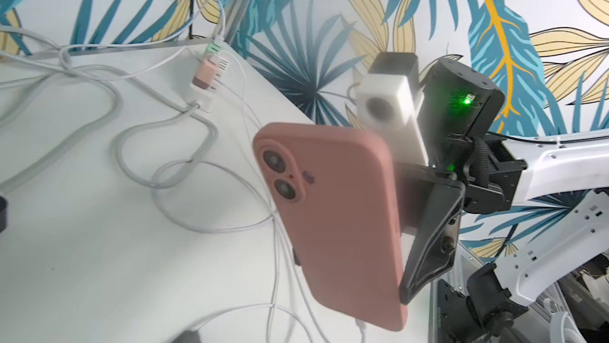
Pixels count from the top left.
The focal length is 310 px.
Operator: Determine if the end effector, advanced 0.03 metres along its pointing direction, would still be short of the pink phone seen at 337,205. Format: JSON
Robot: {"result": true}
Operator: Tell me the sideways distance I'd have to cover to line up with the pink phone seen at 337,205. Answer in m. Format: JSON Count right as positive.
Robot: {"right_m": -0.006}
